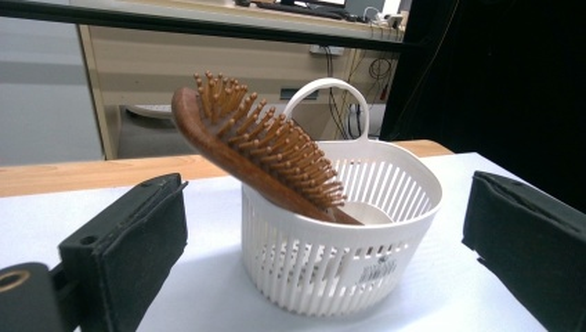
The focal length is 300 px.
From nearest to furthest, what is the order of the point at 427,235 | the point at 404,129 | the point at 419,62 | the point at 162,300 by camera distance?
1. the point at 162,300
2. the point at 427,235
3. the point at 419,62
4. the point at 404,129

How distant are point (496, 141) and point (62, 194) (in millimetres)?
1506

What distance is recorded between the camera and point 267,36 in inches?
40.85

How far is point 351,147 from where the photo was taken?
287mm

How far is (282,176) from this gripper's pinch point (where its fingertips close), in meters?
0.063

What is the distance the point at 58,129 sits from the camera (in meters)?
1.171

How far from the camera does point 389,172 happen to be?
296 millimetres

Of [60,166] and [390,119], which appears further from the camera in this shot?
[390,119]

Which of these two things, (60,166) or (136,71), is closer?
(60,166)

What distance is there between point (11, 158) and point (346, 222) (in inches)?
58.59

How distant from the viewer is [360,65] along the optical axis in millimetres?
1588

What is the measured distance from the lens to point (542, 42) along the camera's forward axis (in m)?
1.119

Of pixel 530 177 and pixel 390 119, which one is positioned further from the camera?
pixel 390 119

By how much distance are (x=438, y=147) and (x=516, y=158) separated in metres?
0.871

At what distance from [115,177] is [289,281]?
283mm

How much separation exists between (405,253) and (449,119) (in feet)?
4.835

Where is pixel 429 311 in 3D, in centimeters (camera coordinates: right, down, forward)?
(11.4, 12.3, 25.2)

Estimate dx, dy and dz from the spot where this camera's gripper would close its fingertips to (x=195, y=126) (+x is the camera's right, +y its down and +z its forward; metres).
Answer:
(-0.057, -0.026, 0.030)

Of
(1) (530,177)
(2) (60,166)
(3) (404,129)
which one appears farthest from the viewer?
(3) (404,129)

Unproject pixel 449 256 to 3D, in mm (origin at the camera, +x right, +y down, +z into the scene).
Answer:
(164, 95, 314)

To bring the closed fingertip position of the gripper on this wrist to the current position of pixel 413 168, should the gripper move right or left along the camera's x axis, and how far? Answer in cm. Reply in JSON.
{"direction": "right", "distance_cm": 10.0}

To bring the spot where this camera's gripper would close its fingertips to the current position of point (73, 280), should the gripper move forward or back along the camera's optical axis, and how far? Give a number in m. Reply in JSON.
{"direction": "back", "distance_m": 0.056}

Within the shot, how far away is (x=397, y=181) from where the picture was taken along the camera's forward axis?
29.1cm

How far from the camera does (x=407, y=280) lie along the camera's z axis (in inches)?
10.99

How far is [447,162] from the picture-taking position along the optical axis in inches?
20.37

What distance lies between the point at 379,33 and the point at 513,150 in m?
0.827

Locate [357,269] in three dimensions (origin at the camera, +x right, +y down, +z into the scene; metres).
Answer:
(0.042, 0.069, 0.201)
